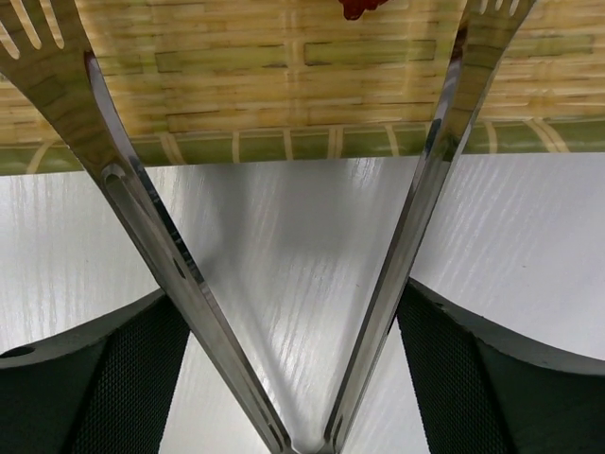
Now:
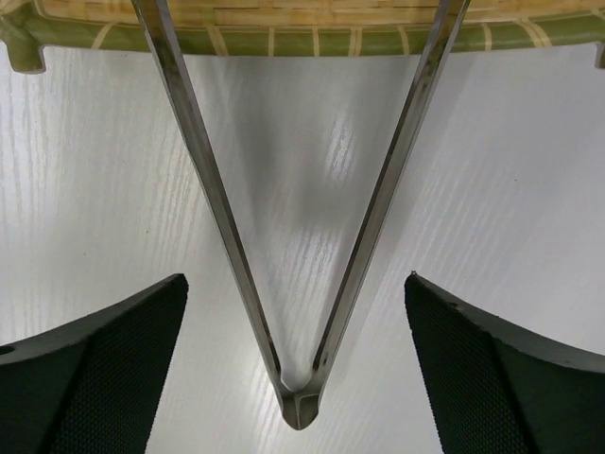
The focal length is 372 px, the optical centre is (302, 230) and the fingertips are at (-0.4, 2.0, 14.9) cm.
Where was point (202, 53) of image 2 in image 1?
[155, 164]
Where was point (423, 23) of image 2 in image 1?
[418, 120]
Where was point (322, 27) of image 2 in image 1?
[296, 129]
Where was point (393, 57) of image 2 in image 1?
[381, 159]
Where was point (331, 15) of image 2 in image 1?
[305, 115]
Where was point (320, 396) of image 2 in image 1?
out of view
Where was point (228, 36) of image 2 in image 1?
[184, 144]
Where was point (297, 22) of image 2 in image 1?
[265, 124]
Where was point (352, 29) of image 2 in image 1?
[330, 130]
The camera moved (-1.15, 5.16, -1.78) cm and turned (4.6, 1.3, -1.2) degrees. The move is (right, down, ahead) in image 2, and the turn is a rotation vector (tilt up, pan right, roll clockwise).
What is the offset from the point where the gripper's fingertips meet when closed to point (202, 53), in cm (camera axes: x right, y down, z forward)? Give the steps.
Same point in image 1: (155, 164)
Lens distortion: small
Corrected for the turn = (155, 164) rotated by (-4.6, -1.3, 1.2) degrees = (148, 191)
Disparity in y = 191 - 53 = 138 px
Pixels from centre = 191 - 230 = -39 px
Depth = (focal length * move down - pixels from centre * move ahead) / disparity = (372 * 5.16 - (-39) * (-1.78)) / 138 = (1919.52 - 69.42) / 138 = 1850.1 / 138 = 13.4 cm
Right of the camera = (x - centre x) * depth / focal length = (202 - 302) * 13.4 / 372 = -3.6 cm
Down from the camera = (y - centre y) * depth / focal length = (53 - 230) * 13.4 / 372 = -6.4 cm
From the fingertips = (right, down, depth) - fingertips = (-3.6, -6.4, 13.4) - (-0.4, 2.0, 14.9) = (-3.2, -8.4, -1.5) cm
Would the fingertips close on that exact spot? no
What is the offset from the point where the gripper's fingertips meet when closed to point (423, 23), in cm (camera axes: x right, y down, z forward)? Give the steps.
Same point in image 1: (418, 120)
Lens distortion: small
Corrected for the turn = (418, 120) rotated by (-4.6, -1.3, 1.2) degrees = (409, 155)
Disparity in y = 155 - 23 = 132 px
Pixels from centre = 155 - 230 = -75 px
Depth = (focal length * move down - pixels from centre * move ahead) / disparity = (372 * 5.16 - (-75) * (-1.78)) / 132 = (1919.52 - 133.5) / 132 = 1786.02 / 132 = 13.5 cm
Right of the camera: about 4.5 cm
Down from the camera: about -7.6 cm
From the fingertips = (right, down, depth) - fingertips = (4.5, -7.6, 13.5) - (-0.4, 2.0, 14.9) = (4.9, -9.6, -1.4) cm
Would the fingertips close on that exact spot? no
